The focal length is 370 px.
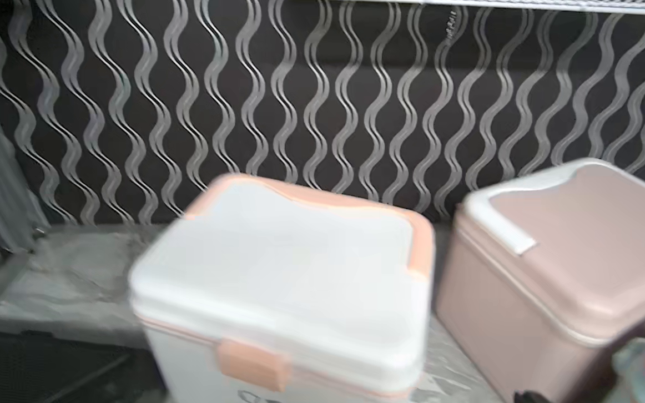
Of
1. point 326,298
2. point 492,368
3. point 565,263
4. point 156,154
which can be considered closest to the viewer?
point 326,298

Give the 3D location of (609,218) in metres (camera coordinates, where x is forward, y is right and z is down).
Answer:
(0.325, 0.259, 0.015)

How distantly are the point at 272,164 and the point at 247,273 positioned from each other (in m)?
0.283

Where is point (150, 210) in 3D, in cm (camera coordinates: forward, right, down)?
(56.8, -25.6, 1.2)

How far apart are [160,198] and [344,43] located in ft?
1.101

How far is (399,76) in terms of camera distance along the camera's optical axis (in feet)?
1.546

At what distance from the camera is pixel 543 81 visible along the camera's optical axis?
475 mm

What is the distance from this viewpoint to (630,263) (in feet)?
0.921

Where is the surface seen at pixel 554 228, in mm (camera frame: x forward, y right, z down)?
(313, 201, 22)

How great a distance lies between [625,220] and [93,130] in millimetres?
610

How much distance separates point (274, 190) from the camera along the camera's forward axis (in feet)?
1.173

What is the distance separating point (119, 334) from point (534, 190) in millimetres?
453

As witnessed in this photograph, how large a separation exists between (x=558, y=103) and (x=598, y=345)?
1.119 feet

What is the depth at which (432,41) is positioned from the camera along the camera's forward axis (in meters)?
0.450

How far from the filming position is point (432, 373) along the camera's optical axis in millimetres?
375

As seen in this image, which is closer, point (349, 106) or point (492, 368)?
point (492, 368)

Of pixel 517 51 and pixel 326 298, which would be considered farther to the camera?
pixel 517 51

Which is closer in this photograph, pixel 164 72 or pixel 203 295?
pixel 203 295

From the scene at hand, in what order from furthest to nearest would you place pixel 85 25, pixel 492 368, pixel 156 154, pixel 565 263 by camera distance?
pixel 156 154
pixel 85 25
pixel 492 368
pixel 565 263

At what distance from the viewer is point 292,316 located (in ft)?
0.811

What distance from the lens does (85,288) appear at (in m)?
0.455

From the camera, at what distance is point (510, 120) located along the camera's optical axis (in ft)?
1.643

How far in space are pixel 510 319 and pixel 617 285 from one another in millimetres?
80
